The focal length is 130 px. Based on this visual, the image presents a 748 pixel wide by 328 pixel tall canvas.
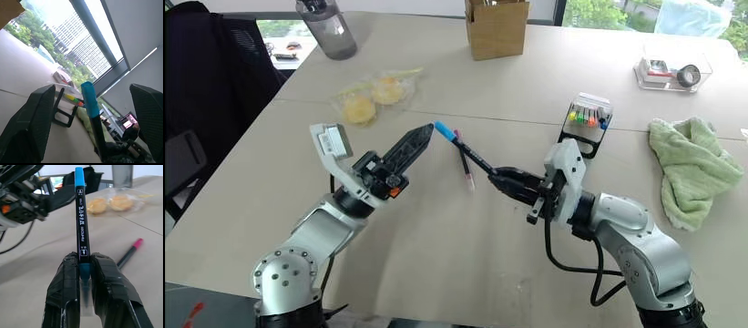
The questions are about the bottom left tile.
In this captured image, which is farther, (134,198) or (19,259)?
(134,198)

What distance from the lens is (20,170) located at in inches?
5.29

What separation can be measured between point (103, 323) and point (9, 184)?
15.7cm

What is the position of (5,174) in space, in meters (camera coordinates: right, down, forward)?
(-0.081, -0.078, 0.136)

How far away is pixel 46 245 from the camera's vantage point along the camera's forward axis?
0.323 meters

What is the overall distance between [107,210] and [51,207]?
279 mm

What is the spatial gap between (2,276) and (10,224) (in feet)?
0.434

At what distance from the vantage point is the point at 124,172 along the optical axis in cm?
55.2

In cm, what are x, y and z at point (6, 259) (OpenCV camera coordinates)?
(-17.7, 3.0, 30.3)

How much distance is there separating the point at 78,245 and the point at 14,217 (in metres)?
0.122

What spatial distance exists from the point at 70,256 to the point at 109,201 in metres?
0.362

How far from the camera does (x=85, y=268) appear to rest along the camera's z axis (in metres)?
0.089

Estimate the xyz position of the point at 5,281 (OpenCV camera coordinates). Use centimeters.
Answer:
(-14.7, 6.8, 24.8)

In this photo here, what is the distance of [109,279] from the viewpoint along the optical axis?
6.3 cm

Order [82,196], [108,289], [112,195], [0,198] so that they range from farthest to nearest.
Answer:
[112,195], [0,198], [82,196], [108,289]

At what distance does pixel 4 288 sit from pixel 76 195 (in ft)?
0.710

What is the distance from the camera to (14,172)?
0.447 feet

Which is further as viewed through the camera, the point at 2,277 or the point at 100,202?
the point at 100,202

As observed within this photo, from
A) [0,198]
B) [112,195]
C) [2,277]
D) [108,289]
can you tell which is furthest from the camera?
[112,195]

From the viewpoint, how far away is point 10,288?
9.07 inches

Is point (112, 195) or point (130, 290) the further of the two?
point (112, 195)

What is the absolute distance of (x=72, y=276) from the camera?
0.218ft

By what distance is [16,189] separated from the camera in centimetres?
14.9
